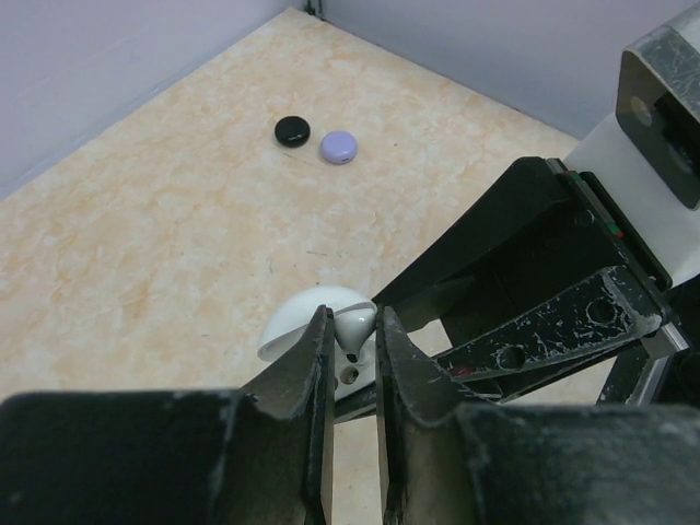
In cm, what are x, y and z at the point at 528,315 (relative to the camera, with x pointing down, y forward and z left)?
(1.8, 14.4, -5.9)

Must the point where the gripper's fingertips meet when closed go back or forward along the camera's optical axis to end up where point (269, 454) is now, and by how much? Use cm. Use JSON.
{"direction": "back", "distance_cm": 10.1}

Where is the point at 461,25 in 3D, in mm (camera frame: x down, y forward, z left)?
(-363, 648, -161)

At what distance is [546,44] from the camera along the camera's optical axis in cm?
58.9

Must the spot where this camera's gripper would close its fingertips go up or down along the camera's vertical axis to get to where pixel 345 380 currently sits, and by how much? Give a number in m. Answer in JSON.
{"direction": "down", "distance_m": 0.024}

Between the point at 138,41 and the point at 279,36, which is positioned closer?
the point at 138,41

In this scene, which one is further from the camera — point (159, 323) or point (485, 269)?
point (159, 323)

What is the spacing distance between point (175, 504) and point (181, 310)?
1.551 feet

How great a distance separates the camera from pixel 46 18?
1.580ft

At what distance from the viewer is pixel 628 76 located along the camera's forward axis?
11.5 cm

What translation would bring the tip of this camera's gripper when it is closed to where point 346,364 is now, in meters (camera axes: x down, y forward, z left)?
(0.020, 0.014, 0.005)

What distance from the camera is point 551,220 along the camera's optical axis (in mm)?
153

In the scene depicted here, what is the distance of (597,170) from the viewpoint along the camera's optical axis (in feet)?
0.49

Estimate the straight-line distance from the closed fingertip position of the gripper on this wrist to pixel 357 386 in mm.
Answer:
31

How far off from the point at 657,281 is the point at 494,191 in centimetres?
6.0

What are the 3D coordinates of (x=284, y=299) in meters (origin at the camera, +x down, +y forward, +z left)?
(0.040, 0.474, 0.078)

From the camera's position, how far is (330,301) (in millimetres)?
156

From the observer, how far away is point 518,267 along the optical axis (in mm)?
170

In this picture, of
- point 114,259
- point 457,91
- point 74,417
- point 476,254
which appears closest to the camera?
point 74,417

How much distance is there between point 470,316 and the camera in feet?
0.66

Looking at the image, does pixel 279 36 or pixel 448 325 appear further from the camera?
pixel 279 36

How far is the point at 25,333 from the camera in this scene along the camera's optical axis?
1.473 ft

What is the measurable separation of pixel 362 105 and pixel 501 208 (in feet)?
1.73

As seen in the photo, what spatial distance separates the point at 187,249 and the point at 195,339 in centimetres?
11.5

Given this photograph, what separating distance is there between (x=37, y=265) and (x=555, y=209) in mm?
557

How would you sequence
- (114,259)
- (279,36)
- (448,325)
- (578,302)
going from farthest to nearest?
1. (279,36)
2. (114,259)
3. (448,325)
4. (578,302)

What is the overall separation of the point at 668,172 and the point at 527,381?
8.6 centimetres
